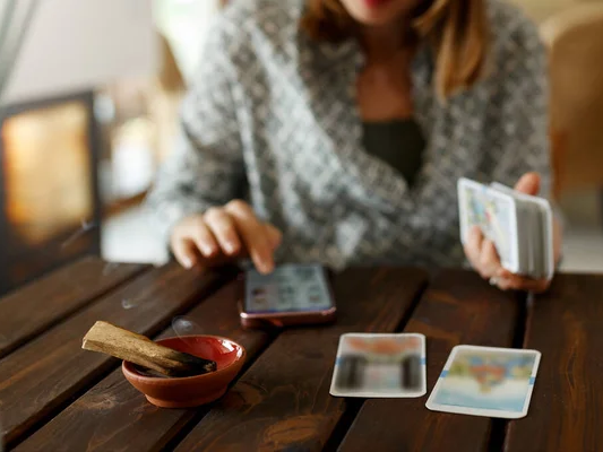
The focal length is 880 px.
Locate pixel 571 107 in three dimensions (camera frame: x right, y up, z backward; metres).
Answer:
(0.97, 0.43, -3.17)

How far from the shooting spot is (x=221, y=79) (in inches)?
59.1

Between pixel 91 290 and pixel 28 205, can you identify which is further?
pixel 28 205

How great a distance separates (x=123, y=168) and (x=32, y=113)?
150cm

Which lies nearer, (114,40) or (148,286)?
(114,40)

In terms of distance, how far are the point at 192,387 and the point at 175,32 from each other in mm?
3613

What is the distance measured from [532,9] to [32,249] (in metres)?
2.13

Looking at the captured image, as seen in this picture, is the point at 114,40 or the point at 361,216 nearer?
the point at 114,40

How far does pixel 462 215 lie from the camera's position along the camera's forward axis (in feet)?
3.83

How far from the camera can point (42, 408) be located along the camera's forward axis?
0.80m

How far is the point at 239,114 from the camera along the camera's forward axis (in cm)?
151

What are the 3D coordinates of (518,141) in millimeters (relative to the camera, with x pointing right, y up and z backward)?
(372, 144, -1508)

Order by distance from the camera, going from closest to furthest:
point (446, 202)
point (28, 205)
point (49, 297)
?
point (49, 297) < point (446, 202) < point (28, 205)

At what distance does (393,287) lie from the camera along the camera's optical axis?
114cm

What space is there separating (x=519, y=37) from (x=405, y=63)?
7.9 inches

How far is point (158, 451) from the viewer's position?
72 cm

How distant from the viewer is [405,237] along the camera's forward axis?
4.92 feet

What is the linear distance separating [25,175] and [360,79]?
4.56 ft

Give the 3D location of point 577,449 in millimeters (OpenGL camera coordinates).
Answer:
(220, -178, -702)

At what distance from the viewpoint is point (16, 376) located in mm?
885

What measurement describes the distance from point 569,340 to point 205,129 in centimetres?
78

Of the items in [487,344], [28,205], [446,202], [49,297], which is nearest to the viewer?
[487,344]

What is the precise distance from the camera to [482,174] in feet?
5.08
